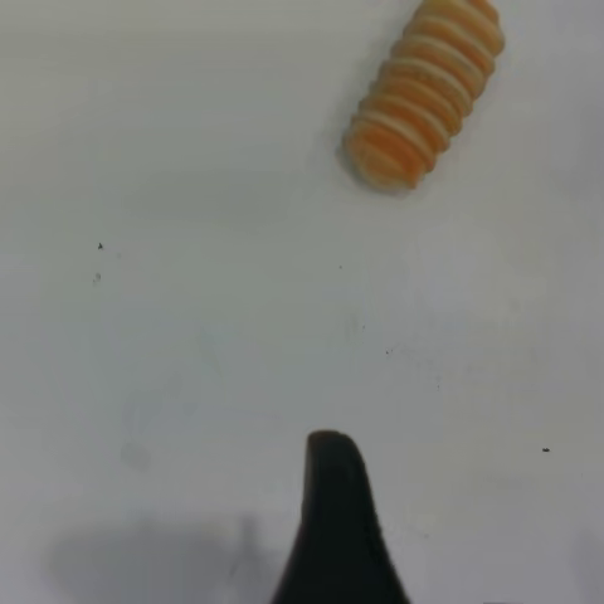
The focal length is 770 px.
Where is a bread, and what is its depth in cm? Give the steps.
Location: (437, 69)
Opposite edges: (382, 65), (467, 114)
Size in pixels = √((467 − 382)² + (114 − 65)²) = 98 px
Real size ≈ 6.2 cm
Distance from the camera = focal length × real size / size in pixels = 770 × 6.2 / 98 = 48.7 cm
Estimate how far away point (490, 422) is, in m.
0.465
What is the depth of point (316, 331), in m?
0.479
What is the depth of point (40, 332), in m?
0.479
